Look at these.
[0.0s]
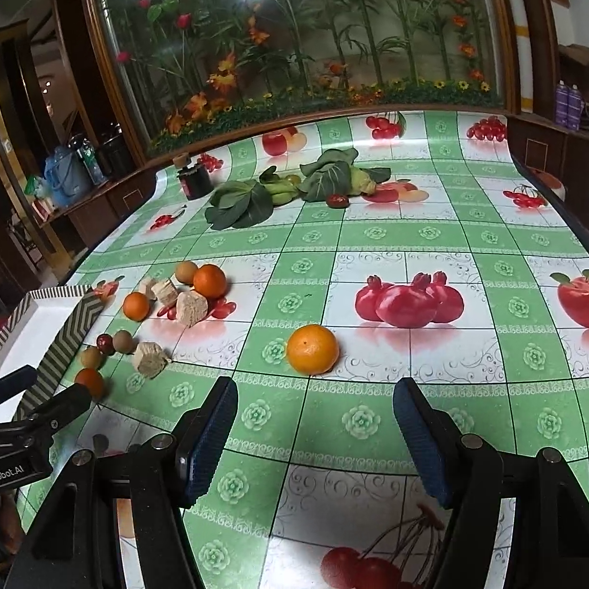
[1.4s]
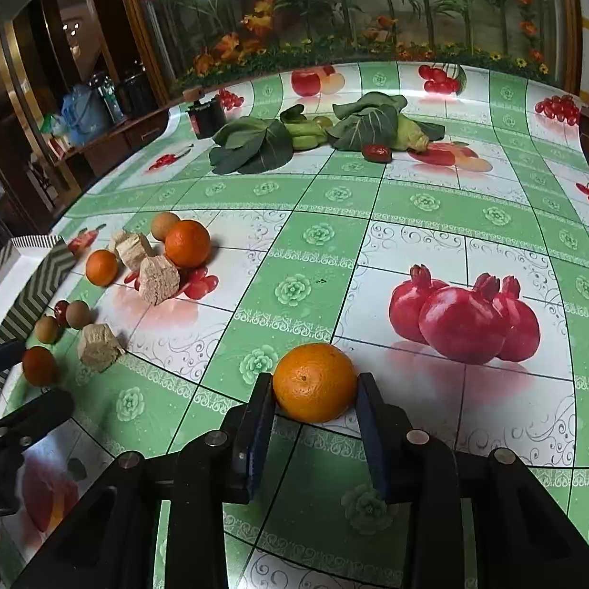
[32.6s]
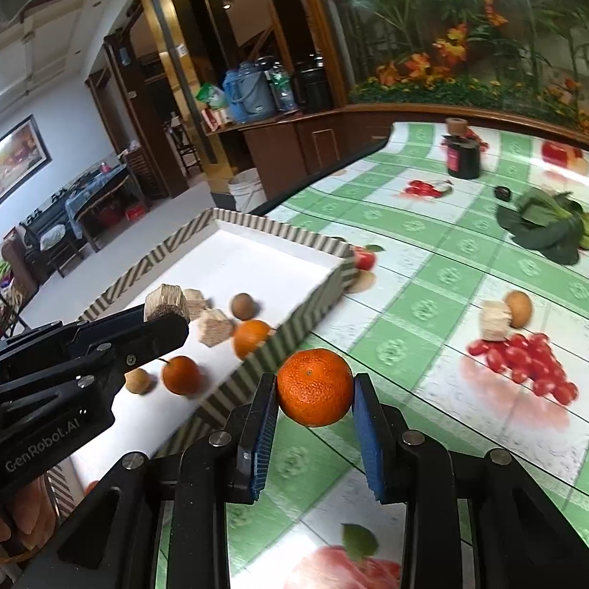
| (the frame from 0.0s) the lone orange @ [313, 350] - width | 3.5 cm |
